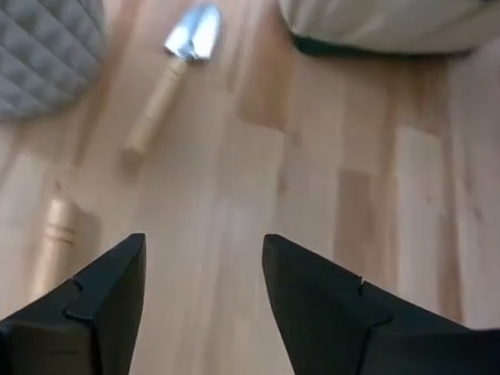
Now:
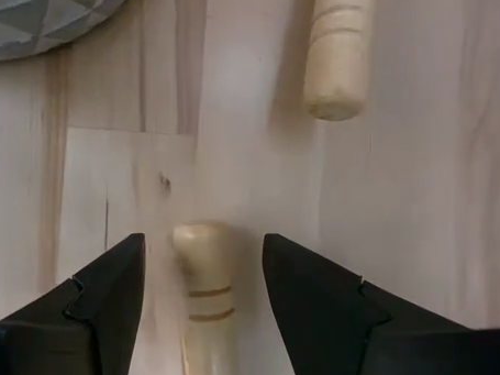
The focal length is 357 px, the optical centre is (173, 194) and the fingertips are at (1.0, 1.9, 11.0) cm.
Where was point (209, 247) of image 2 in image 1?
[66, 213]
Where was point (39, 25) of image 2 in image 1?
[19, 102]
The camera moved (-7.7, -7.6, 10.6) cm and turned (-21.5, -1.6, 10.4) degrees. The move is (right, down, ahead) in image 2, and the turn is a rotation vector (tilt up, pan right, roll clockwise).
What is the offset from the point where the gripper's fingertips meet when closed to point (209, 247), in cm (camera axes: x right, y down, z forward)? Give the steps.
Same point in image 1: (66, 213)
Lens distortion: small
Without the rotation = (66, 213) rotated by (21.5, 1.6, -10.4) degrees = (65, 96)
Parallax in y = 96 − 247 = -151 px
Pixels from centre = 96 − 194 = -98 px
Depth = (focal length × move down − pixels from centre × move ahead) ÷ parallax = (357 × (-7.6) − (-98) × 10.6) ÷ (-151) = (-2713.2 − (-1038.8)) ÷ (-151) = -1674.4 ÷ (-151) = 11.1 cm
Right of the camera = (x − centre x) × depth ÷ focal length = (209 − 173) × 11.1 ÷ 357 = 1.1 cm
Down from the camera = (y − centre y) × depth ÷ focal length = (247 − 194) × 11.1 ÷ 357 = 1.6 cm
From the fingertips = (right, down, depth) − fingertips = (1.1, 1.6, 11.1) − (1.0, 1.9, 11.0) = (0.1, -0.3, 0.1) cm
Between the fingers? yes
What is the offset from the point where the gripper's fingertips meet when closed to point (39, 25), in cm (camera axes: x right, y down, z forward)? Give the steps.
Same point in image 1: (19, 102)
Lens distortion: small
Without the rotation = (19, 102) rotated by (21.5, 1.6, -10.4) degrees = (-24, -25)
Parallax in x = -24 − 39 = -63 px
Pixels from centre = -24 − 173 = -197 px
Depth = (focal length × move right − pixels from centre × move ahead) ÷ parallax = (357 × (-7.7) − (-197) × 10.6) ÷ (-63) = (-2748.9 − (-2088.2)) ÷ (-63) = -660.7 ÷ (-63) = 10.5 cm
Right of the camera = (x − centre x) × depth ÷ focal length = (39 − 173) × 10.5 ÷ 357 = -3.9 cm
Down from the camera = (y − centre y) × depth ÷ focal length = (25 − 194) × 10.5 ÷ 357 = -5.0 cm
From the fingertips = (right, down, depth) − fingertips = (-3.9, -5.0, 10.5) − (1.0, 1.9, 11.0) = (-4.9, -6.9, -0.5) cm
Between the fingers? no
